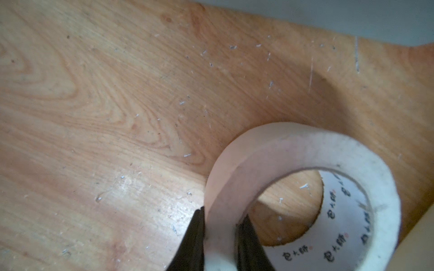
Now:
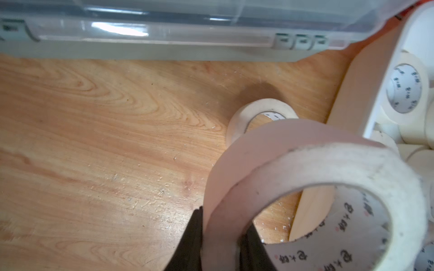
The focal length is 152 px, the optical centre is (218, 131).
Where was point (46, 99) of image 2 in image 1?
out of view
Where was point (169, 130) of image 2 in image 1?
[93, 143]
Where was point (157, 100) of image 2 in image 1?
[76, 75]
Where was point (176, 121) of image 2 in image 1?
[110, 127]
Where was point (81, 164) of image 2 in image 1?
out of view
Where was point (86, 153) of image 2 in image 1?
out of view
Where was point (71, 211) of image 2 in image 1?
out of view
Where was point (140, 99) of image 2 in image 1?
[39, 64]
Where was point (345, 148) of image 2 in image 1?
moved
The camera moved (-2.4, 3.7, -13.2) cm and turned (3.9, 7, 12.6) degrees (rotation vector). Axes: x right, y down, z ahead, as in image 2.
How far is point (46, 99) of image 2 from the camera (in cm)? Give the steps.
In image 1: out of view, so can't triangulate
Estimated depth ≈ 19.9 cm
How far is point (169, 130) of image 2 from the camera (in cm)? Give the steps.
In image 1: (93, 143)
Lens distortion: small
Corrected for the turn = (93, 143) rotated by (-3.9, -7, -12.6) degrees = (64, 188)
Disparity in x = 64 − 169 = -105 px
Pixels from centre = 64 − 218 = -154 px
Depth = (focal length × move right − pixels from centre × move ahead) / disparity = (152 × (-2.4) − (-154) × (-13.2)) / (-105) = (-364.8 − 2032.8) / (-105) = -2397.6 / (-105) = 22.8 cm
